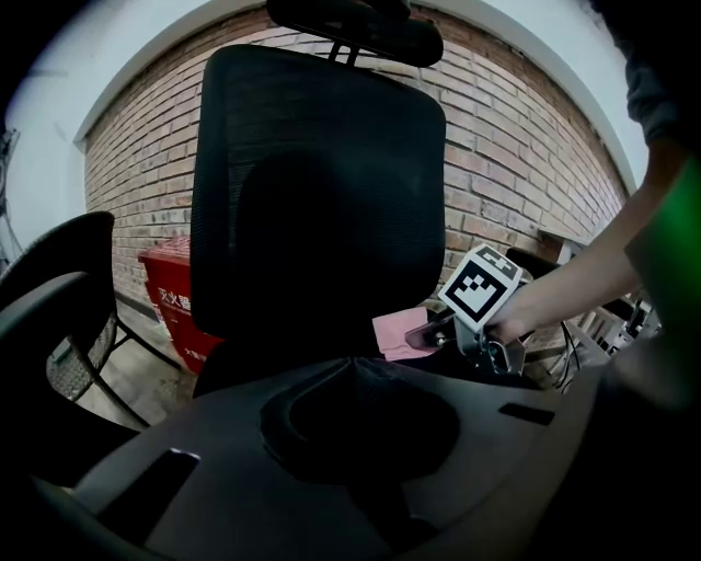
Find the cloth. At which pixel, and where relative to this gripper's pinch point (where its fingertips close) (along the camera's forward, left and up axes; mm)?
(397, 334), offset (182, -82, -54)

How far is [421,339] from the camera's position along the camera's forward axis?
243 millimetres

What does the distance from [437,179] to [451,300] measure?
0.899 ft

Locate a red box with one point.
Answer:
[173, 299]

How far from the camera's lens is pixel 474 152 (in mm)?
337

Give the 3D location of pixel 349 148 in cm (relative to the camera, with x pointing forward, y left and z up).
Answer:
(23.3, -0.2, 21.3)

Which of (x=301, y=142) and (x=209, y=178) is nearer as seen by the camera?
(x=209, y=178)

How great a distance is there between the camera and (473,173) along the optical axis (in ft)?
1.188

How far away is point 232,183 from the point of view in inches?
7.22

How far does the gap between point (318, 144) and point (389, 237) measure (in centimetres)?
19.4

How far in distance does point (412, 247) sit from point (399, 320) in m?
0.141

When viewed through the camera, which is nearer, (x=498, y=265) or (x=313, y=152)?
(x=498, y=265)

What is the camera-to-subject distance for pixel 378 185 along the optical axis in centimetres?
25.8

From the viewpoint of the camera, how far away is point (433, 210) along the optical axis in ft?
0.979

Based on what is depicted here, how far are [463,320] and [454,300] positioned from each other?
26 mm

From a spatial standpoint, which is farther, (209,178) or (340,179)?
(340,179)

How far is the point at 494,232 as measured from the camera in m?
0.424

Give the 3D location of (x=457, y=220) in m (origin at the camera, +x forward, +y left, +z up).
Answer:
(0.420, -0.319, 0.165)

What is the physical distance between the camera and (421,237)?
0.300m
